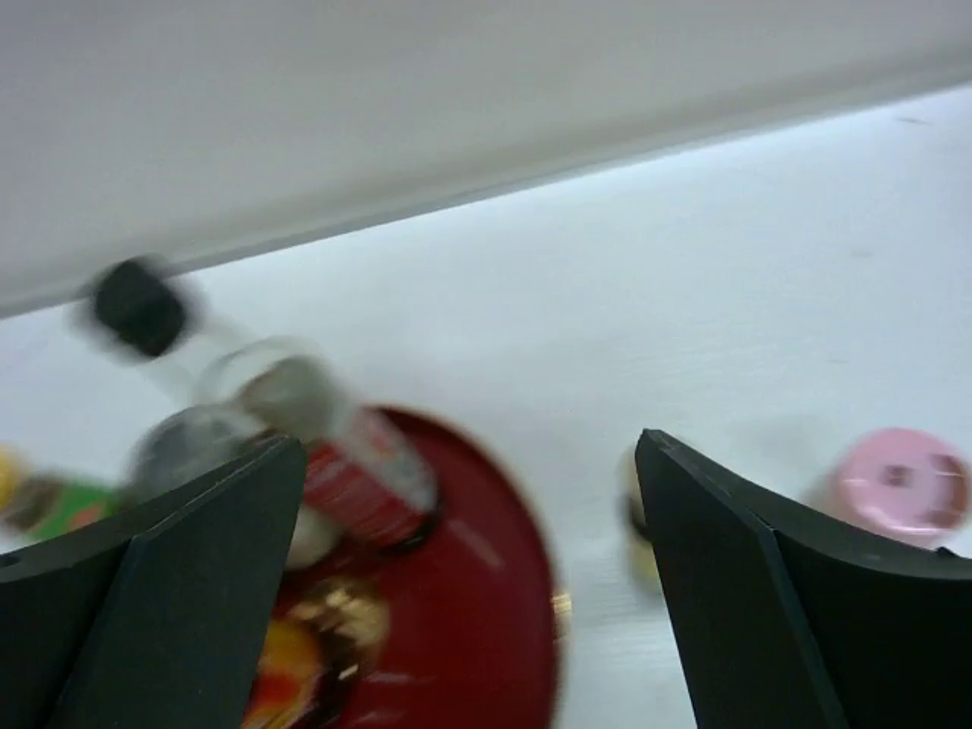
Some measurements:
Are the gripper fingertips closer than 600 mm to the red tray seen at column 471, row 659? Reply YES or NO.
YES

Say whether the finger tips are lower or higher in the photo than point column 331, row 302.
lower

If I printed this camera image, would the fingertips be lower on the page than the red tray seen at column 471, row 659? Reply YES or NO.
NO

